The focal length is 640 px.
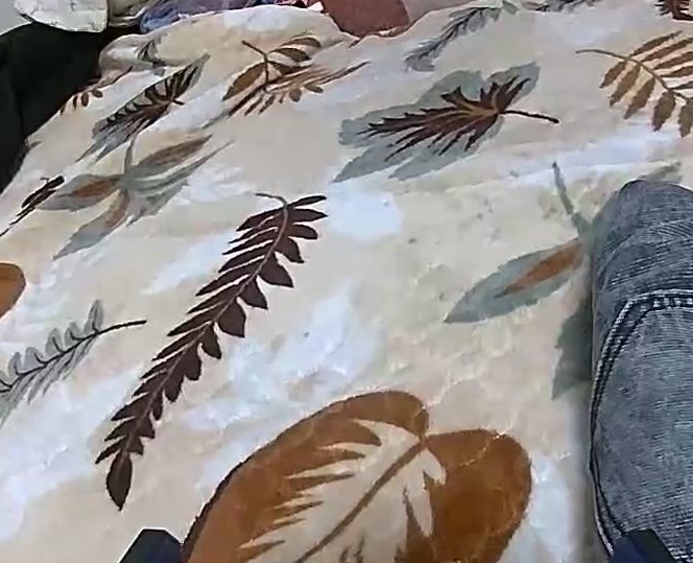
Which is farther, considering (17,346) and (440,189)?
(17,346)

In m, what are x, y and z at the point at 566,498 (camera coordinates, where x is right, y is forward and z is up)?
(0.078, 0.209, -0.076)

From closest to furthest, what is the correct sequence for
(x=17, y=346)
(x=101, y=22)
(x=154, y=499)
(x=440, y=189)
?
(x=154, y=499) < (x=440, y=189) < (x=17, y=346) < (x=101, y=22)

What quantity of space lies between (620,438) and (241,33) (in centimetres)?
59.5

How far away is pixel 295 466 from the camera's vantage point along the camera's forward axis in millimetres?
260

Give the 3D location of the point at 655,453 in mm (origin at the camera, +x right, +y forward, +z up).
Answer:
(92, 170, -50)

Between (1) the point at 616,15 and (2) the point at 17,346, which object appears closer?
(2) the point at 17,346

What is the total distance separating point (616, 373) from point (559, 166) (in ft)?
0.59

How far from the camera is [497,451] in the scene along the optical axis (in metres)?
0.23

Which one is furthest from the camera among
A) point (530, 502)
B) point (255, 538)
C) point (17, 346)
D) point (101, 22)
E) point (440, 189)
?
point (101, 22)

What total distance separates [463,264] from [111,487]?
0.679 feet

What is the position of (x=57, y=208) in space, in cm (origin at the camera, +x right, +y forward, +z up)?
(-24.7, 51.0, 6.8)

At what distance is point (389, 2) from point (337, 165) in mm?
293

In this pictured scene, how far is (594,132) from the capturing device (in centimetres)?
36.8

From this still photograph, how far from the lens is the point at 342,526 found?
9.06 inches

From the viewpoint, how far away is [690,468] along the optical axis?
0.16 metres

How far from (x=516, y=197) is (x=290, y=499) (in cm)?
20.2

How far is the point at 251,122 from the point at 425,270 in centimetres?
27.7

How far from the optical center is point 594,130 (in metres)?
0.37

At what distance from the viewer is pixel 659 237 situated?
224mm

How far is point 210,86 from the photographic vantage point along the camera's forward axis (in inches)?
23.43

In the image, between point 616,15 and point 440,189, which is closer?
point 440,189

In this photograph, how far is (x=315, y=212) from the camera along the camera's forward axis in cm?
39.8
